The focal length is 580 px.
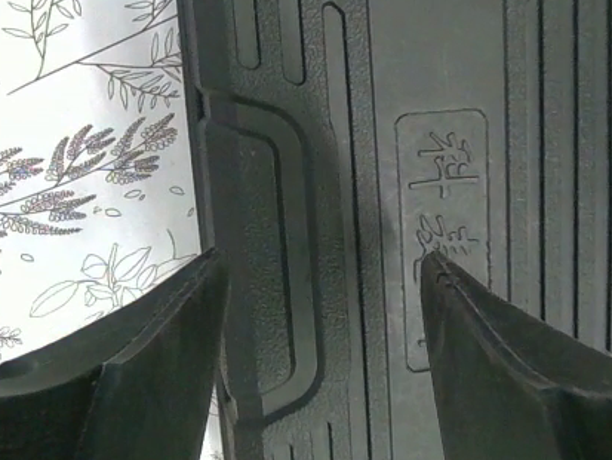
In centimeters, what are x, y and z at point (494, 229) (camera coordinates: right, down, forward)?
(5.7, 0.0, 17.3)

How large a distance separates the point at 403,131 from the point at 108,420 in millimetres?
114

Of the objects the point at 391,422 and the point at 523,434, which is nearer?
the point at 523,434

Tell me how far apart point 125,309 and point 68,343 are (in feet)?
0.051

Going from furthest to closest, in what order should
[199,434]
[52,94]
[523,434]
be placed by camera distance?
1. [52,94]
2. [199,434]
3. [523,434]

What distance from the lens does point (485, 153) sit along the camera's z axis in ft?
0.550

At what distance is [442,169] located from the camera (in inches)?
6.55

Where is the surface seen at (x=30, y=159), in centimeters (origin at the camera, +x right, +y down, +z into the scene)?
(-9.9, -2.6, 21.1)

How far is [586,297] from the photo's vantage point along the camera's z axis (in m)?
0.185

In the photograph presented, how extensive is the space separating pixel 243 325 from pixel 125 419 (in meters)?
0.089

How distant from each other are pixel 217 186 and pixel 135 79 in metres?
0.079

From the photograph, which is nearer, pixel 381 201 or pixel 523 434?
pixel 523 434

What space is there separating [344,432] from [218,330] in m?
0.063

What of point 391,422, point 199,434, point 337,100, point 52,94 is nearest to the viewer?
point 199,434

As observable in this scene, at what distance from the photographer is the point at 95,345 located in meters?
0.089

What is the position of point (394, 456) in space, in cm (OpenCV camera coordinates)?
(2.8, 7.1, 18.5)

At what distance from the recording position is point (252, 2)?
148 mm

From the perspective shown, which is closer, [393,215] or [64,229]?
[393,215]

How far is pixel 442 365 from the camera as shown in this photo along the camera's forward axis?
124 millimetres

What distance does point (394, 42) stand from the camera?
0.515 ft

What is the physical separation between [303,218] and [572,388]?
0.105 metres

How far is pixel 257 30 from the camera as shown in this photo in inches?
5.93

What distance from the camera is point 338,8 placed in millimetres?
152
